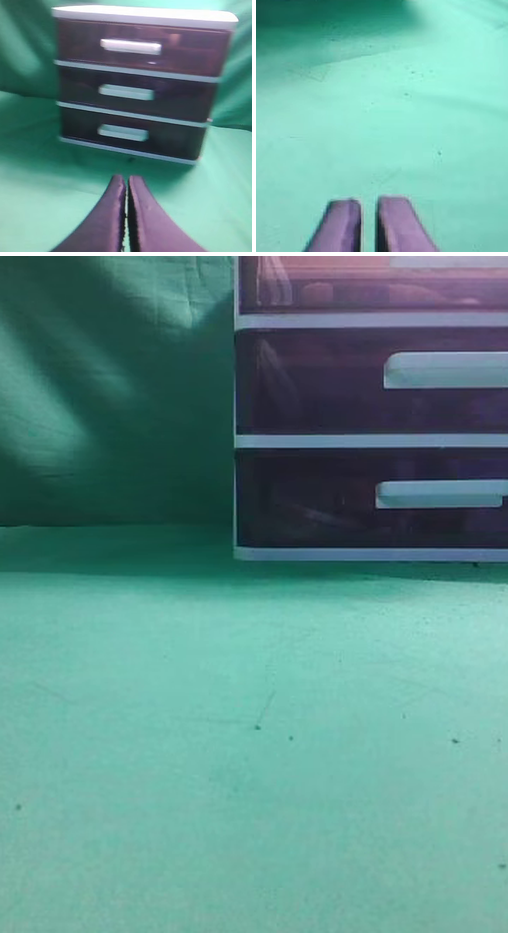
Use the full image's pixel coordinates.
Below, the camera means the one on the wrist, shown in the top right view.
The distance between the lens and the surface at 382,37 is 65.1 cm.
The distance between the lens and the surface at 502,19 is 77.4 cm.
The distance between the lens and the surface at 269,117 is 49.0 cm.
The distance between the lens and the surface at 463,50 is 67.9 cm.
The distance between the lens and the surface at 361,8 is 69.2 cm.
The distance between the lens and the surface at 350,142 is 49.4 cm.
